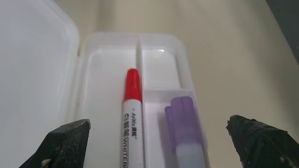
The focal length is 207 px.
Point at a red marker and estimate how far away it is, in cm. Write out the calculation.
Location: (131, 151)
Opposite edges: (121, 150), (143, 150)
Span in pixels = 143 − 121 = 22 px
Physical span ≈ 1.4 cm
Distance = focal length × physical span / span in pixels = 207 × 1.4 / 22 = 13.2 cm
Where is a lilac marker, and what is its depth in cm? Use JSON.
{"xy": [188, 158], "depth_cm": 11.7}
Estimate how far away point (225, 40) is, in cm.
21.0
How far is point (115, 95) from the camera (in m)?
0.164
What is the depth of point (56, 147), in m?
0.070
